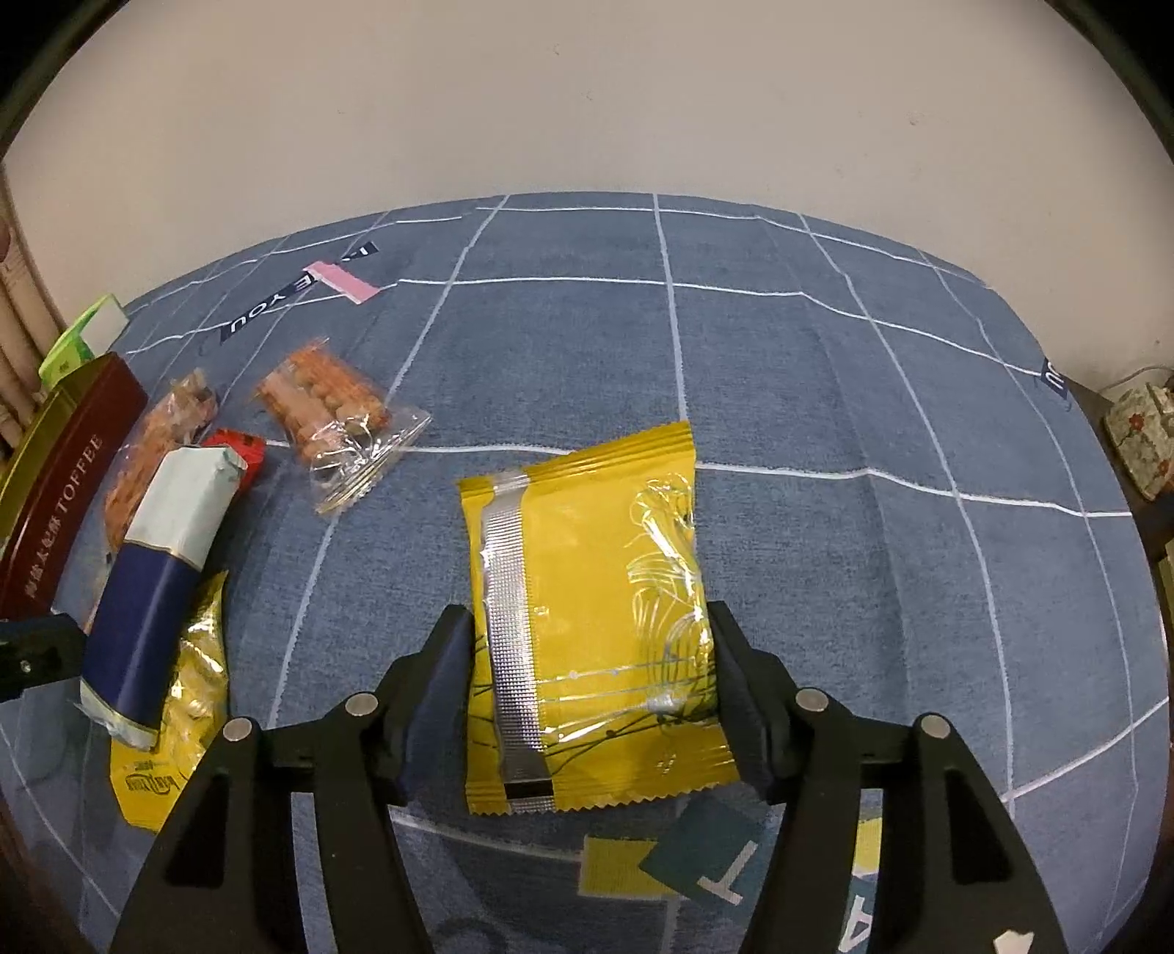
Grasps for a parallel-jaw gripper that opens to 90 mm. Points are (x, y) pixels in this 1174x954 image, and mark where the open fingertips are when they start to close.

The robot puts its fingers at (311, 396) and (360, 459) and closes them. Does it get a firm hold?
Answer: No

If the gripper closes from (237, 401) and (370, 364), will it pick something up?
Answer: No

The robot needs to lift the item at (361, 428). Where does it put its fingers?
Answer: [[283, 472], [382, 382]]

